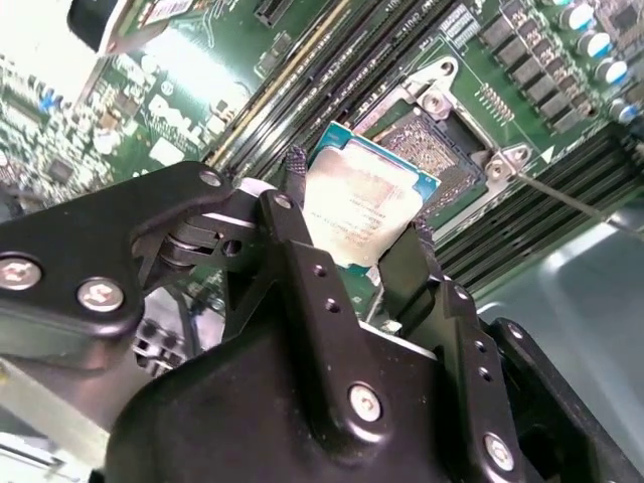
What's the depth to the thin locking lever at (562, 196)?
about 19.3 centimetres

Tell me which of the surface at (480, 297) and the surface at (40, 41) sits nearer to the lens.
the surface at (40, 41)

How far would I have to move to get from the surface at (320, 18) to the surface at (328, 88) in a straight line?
about 2.7 centimetres

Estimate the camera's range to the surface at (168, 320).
about 28.1 centimetres

